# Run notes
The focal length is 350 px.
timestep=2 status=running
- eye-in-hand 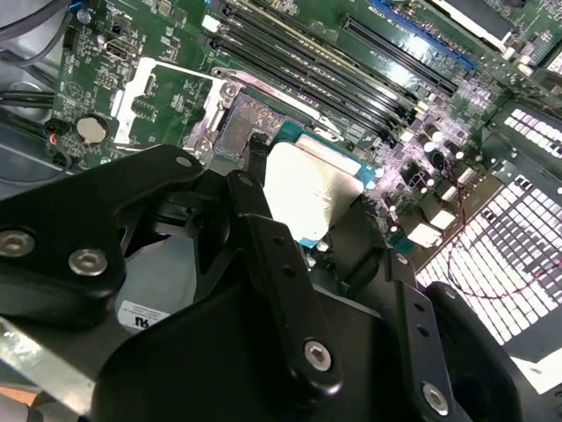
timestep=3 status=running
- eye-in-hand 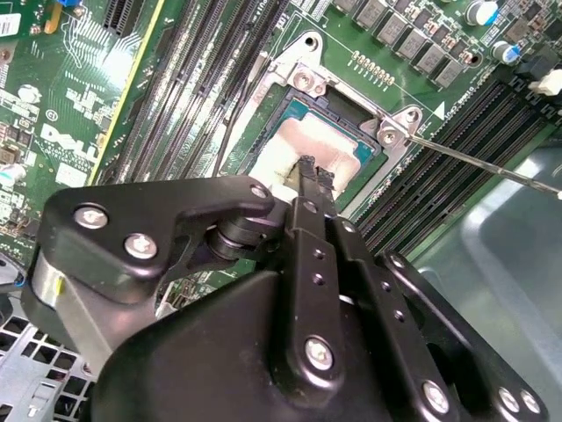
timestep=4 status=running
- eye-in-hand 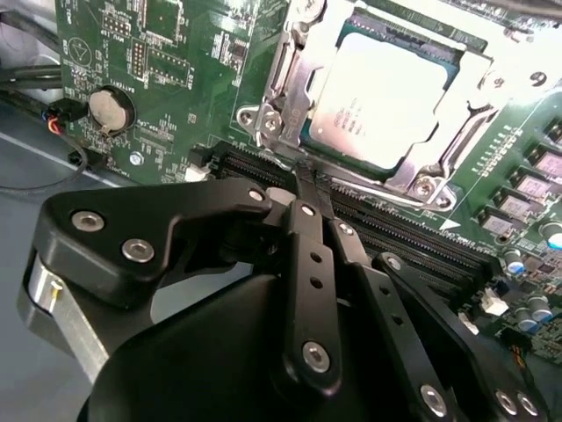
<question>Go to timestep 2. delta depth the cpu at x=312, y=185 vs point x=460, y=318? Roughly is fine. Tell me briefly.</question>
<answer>Estimated 45 mm.</answer>
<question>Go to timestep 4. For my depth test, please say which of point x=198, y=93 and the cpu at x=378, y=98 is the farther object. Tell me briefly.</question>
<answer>Point x=198, y=93, it's more distant.</answer>
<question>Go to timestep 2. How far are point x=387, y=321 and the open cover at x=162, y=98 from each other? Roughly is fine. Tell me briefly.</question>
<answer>~219 mm</answer>
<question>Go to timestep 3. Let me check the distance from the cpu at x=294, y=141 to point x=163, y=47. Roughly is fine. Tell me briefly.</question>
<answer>My estimate is 65 mm.</answer>
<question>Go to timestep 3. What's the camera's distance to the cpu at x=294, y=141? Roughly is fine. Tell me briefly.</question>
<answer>Close to 156 mm.</answer>
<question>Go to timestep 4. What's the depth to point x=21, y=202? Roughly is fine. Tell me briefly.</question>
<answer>It's about 164 mm away.</answer>
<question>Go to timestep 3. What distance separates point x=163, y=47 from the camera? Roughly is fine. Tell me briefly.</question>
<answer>Somewhere near 133 mm.</answer>
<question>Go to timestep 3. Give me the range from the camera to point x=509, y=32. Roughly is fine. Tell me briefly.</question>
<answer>137 mm, roughly.</answer>
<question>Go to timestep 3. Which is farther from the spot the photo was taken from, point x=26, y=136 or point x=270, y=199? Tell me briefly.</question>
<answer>The farther one is point x=26, y=136.</answer>
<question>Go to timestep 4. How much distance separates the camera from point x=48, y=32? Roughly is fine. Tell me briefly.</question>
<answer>It's 178 mm away.</answer>
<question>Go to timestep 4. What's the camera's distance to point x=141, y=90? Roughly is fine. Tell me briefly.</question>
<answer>162 mm, roughly.</answer>
